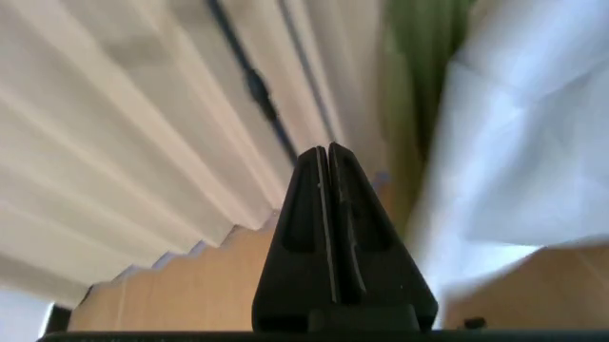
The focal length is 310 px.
what is distance of the spot at pixel (168, 180) to the camera
Give it in m. Reply in plain English.
Close to 1.000 metres.
The spot at pixel (253, 162) is how far from the spot at pixel (190, 188) in m? Reply in plain English.
Best guess: 0.245 metres.
how far away is the spot at pixel (182, 256) from the spot at pixel (168, 180)
Give it in m. Reply in plain English.
It comes to 0.529 metres.
